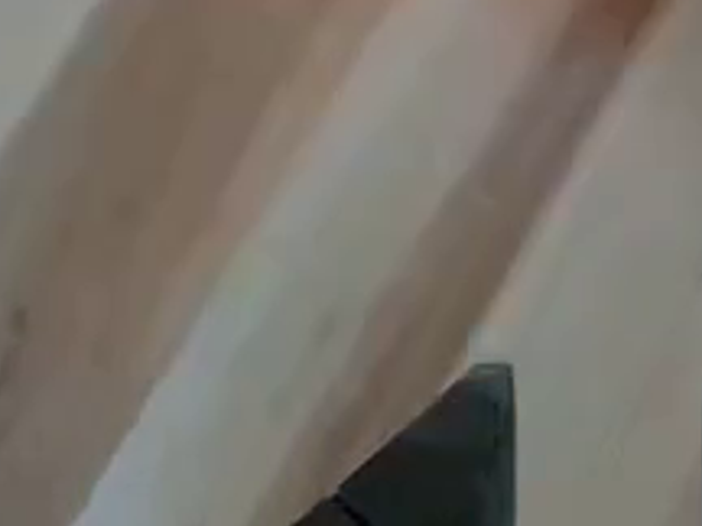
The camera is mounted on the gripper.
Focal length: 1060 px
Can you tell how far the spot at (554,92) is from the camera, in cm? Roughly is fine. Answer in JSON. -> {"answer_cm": 20}
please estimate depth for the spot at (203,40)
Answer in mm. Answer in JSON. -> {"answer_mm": 196}
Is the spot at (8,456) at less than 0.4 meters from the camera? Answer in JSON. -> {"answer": true}
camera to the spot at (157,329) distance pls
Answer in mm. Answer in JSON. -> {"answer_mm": 193}
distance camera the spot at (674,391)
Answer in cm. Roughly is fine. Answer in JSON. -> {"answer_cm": 19}
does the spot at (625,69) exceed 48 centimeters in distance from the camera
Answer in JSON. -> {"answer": false}
